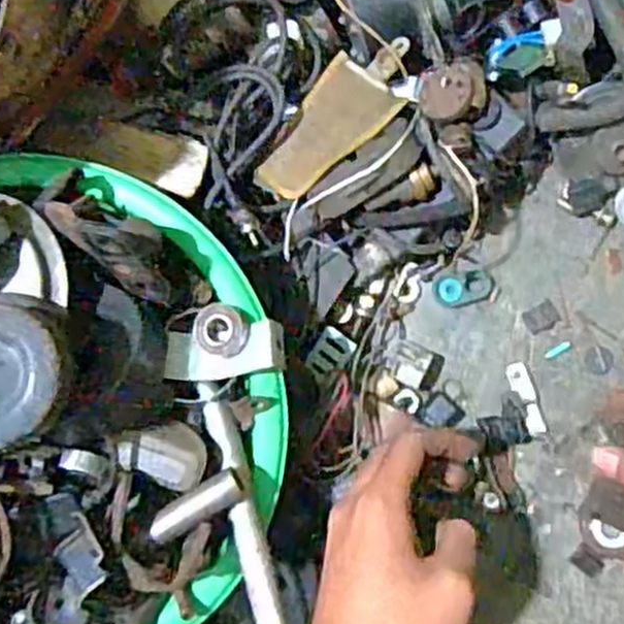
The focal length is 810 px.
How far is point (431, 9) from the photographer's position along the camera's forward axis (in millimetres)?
462

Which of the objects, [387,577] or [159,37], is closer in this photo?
[387,577]

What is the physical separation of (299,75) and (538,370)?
240mm

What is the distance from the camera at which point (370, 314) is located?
0.52 m

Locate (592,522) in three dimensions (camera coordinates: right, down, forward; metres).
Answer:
(0.172, 0.127, 0.503)

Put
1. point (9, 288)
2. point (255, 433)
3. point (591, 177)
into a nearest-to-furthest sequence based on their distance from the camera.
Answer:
1. point (9, 288)
2. point (255, 433)
3. point (591, 177)

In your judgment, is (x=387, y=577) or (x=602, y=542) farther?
(x=602, y=542)

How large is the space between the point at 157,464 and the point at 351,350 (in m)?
0.15

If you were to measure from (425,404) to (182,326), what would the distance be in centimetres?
17.9

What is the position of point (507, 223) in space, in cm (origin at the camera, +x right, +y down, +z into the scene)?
(12.9, -5.8, 51.9)

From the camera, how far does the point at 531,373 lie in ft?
1.69

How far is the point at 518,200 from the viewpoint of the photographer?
0.52m

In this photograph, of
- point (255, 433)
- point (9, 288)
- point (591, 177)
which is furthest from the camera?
point (591, 177)

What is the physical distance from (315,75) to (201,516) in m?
0.27

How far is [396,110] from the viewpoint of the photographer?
1.522ft

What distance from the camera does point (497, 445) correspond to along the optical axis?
51.4cm

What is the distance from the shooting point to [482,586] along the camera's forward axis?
0.52 meters

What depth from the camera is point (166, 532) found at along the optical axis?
407 millimetres

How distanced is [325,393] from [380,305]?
0.215ft

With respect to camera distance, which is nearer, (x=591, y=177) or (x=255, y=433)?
(x=255, y=433)

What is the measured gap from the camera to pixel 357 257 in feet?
1.66

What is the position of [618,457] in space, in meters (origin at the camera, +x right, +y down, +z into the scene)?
(0.172, 0.080, 0.455)

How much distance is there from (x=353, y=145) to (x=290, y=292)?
9.8cm
